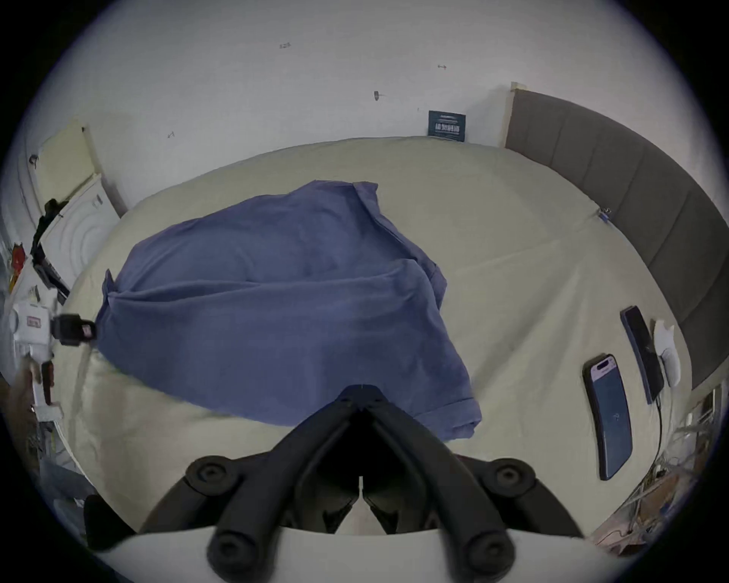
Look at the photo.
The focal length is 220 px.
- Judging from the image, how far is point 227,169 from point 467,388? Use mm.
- ~990 millimetres.
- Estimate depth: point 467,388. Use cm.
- ~15.1 centimetres.
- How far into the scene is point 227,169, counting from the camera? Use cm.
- ~65.6 centimetres.
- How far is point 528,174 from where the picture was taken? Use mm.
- ~429 millimetres.
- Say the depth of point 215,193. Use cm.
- ~47.2 centimetres.
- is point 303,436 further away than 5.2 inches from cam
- No.
